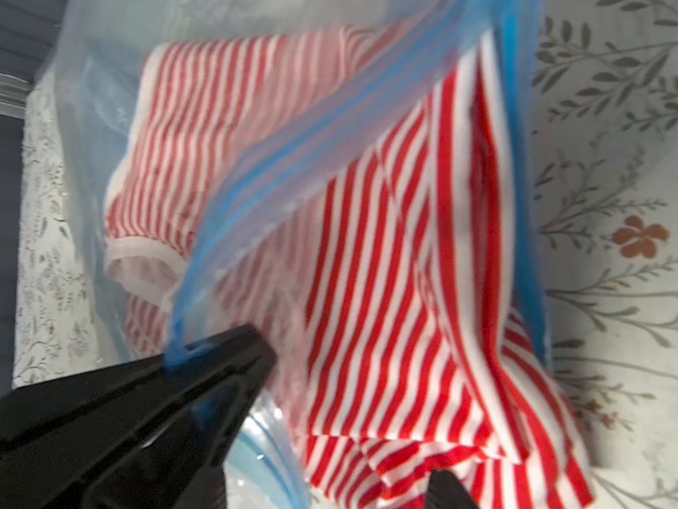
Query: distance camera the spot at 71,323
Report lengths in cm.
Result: 52.1
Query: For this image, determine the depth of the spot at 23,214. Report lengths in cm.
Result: 68.8
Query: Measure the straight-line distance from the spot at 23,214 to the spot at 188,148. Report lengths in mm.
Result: 570
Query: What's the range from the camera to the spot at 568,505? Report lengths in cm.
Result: 15.5
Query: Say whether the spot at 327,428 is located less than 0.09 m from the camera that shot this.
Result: no
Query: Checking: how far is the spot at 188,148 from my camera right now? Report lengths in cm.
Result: 26.8
